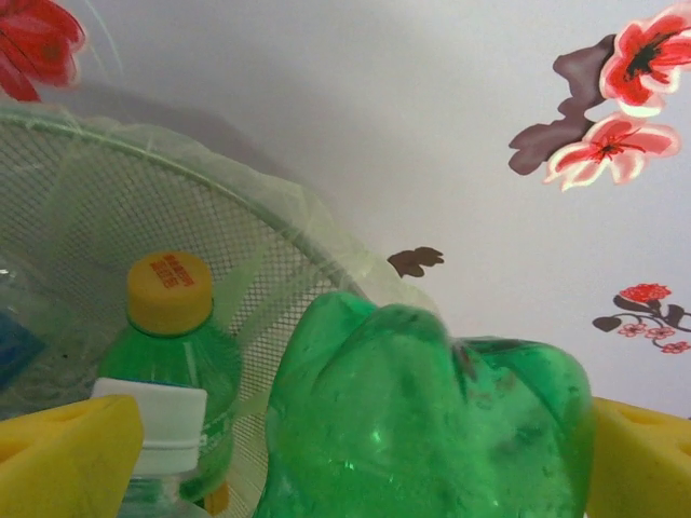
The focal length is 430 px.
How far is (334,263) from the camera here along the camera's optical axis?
0.558 ft

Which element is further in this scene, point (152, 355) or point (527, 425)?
point (152, 355)

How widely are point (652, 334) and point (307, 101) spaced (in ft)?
1.102

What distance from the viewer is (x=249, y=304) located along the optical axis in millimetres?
194

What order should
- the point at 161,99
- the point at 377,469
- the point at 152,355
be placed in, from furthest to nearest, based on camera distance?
1. the point at 161,99
2. the point at 152,355
3. the point at 377,469

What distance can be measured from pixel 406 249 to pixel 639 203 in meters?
0.139

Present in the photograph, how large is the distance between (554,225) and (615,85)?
0.091m

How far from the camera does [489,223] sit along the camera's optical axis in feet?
0.872

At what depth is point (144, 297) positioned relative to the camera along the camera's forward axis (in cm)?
15.4

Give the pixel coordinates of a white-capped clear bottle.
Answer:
(151, 414)

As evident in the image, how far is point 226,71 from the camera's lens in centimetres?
20.0

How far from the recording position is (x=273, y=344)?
20.0 cm

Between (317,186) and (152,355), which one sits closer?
(152,355)

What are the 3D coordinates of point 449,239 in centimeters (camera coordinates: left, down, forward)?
(-6.9, -1.3, 27.9)

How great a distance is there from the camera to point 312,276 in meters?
0.175

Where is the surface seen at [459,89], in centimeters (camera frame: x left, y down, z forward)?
(-5.3, -7.9, 19.8)

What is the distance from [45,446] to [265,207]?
0.112 metres

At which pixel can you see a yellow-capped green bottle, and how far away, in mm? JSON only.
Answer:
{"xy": [168, 324], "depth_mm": 157}

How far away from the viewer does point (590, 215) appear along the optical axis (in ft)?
0.829
